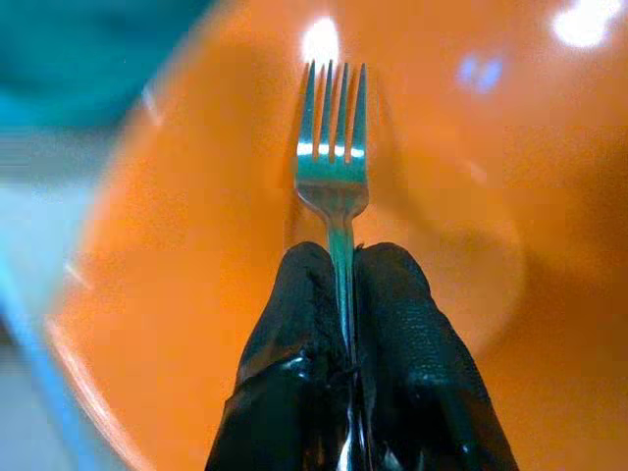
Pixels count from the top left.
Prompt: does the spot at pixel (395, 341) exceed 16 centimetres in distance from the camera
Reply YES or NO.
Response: NO.

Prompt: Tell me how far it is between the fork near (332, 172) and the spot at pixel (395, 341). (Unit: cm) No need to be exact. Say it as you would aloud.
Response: Nine centimetres.

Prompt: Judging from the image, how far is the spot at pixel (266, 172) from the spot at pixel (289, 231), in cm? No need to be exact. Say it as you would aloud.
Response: Two centimetres.

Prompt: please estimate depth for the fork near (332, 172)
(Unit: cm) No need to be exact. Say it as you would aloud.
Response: Fourteen centimetres.

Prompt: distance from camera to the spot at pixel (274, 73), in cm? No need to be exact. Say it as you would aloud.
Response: Thirteen centimetres.

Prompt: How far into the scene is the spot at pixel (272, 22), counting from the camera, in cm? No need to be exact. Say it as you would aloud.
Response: Thirteen centimetres.

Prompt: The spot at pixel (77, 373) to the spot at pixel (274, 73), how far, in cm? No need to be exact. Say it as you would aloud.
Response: Eleven centimetres.

